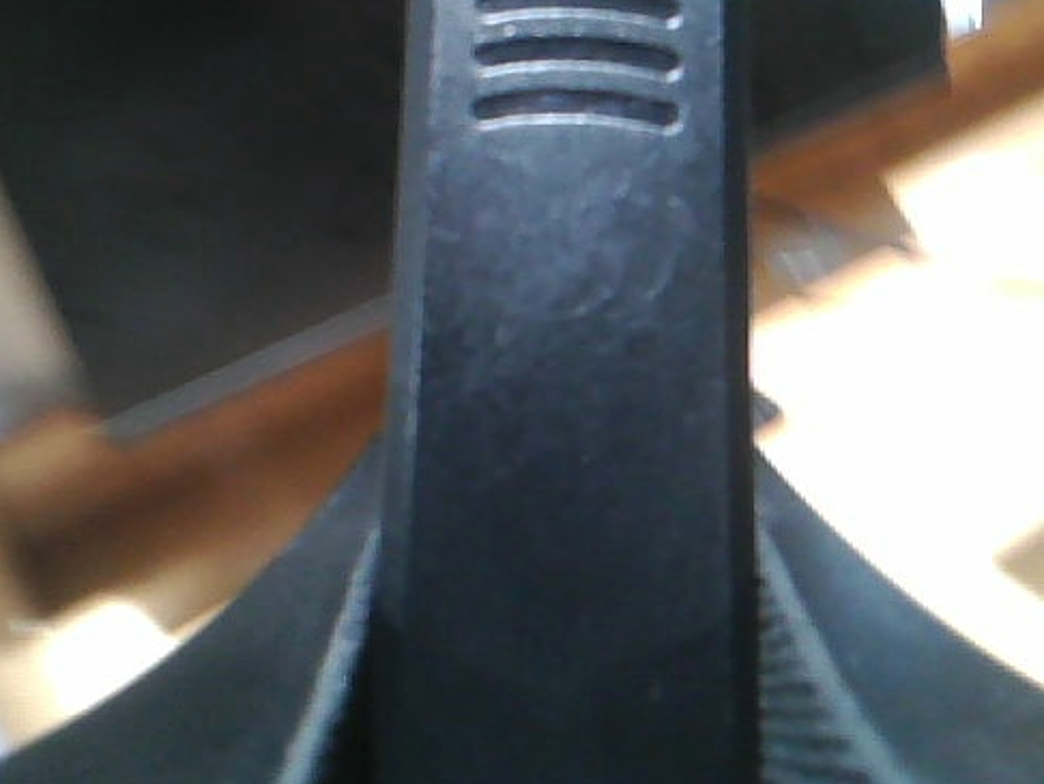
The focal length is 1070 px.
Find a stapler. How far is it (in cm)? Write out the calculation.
Location: (570, 323)
Edges: (394, 349), (746, 349)
Size in the image = 746 − 394 = 352 px
Real size ≈ 2.9 cm
Distance = focal length × real size ÷ size in the image = 1070 × 2.9 ÷ 352 = 8.8 cm
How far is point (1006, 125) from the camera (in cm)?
93.5
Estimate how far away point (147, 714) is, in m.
0.064
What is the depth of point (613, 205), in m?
0.089
